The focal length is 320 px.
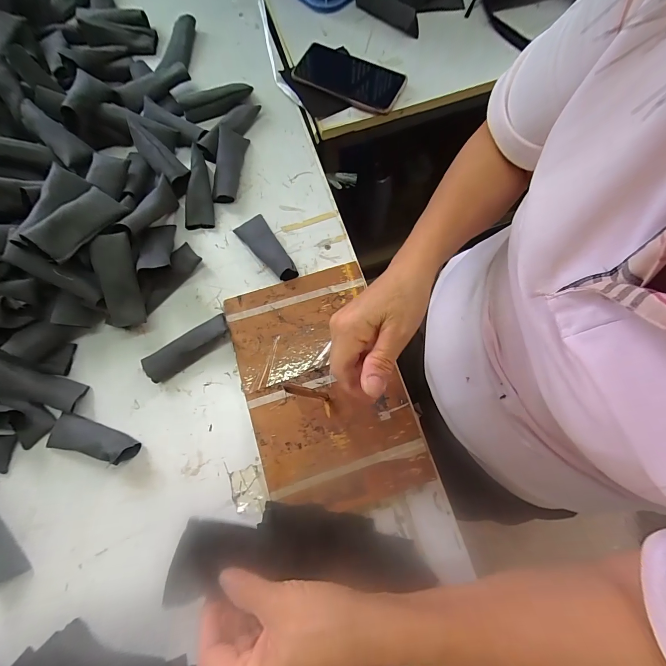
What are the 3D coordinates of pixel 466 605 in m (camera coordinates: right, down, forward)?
(0.089, 0.182, 0.217)

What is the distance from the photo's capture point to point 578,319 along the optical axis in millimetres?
219

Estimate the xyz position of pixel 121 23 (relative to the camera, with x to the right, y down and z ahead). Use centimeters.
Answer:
(-32.6, -47.7, 49.9)

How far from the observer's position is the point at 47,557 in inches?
13.89

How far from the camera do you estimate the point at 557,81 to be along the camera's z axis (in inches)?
9.39

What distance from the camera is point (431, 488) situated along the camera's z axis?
14.14 inches

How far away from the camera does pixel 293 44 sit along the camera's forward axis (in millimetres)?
526

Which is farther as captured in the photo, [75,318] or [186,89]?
[186,89]

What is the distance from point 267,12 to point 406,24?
0.22 metres

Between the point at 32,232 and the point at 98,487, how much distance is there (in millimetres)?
280

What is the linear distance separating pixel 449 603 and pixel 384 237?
106.9 centimetres

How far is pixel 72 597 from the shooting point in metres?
0.34

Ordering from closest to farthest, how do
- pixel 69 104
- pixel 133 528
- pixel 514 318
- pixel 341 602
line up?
pixel 341 602 → pixel 514 318 → pixel 133 528 → pixel 69 104

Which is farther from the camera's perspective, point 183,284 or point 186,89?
point 186,89

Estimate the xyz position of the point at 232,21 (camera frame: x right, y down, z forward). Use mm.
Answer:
(-168, -523, 543)

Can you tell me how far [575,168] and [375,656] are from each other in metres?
0.33

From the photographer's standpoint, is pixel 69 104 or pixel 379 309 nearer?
pixel 379 309

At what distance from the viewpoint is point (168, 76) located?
0.47 meters

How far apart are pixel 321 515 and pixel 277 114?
1.825 ft

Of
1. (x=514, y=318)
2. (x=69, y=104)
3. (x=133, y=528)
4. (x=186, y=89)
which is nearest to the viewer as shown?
(x=514, y=318)

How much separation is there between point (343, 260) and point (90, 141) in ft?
1.35

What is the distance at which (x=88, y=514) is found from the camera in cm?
36.4

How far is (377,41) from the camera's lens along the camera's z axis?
50.7 cm
